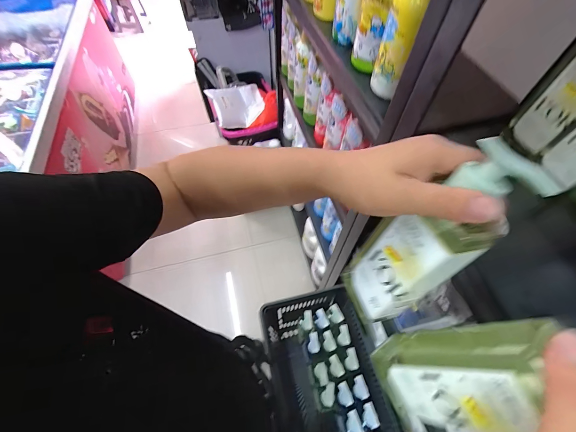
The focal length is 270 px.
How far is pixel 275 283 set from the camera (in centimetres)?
171.0

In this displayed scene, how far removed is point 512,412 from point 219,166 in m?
0.334

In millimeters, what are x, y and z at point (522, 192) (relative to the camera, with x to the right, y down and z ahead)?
(420, -42, 481)

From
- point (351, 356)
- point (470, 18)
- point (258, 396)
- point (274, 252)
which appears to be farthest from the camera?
point (274, 252)

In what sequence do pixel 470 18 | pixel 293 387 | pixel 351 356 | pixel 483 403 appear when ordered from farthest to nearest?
pixel 293 387, pixel 351 356, pixel 470 18, pixel 483 403

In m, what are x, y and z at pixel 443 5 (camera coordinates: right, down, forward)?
(0.179, -0.242, 0.309)

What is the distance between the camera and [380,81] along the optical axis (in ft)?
1.655

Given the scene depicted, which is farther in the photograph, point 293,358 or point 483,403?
point 293,358

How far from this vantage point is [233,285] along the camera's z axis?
1721mm

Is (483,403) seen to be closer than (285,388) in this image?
Yes

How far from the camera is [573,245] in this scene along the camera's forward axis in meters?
0.379

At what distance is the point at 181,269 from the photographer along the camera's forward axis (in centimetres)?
166.6

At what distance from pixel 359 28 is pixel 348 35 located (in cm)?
9.4

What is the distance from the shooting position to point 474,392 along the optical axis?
20.4cm

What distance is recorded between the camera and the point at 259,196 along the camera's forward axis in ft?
1.045

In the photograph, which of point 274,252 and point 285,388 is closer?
point 285,388

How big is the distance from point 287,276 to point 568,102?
147.3 cm

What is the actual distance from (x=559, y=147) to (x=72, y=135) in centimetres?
194.3

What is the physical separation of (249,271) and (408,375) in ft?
5.017

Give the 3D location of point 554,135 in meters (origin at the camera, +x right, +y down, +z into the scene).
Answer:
(0.398, -0.121, 0.401)

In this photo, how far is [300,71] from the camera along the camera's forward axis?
969mm

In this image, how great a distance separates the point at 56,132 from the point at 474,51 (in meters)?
2.027

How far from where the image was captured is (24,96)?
5.154ft
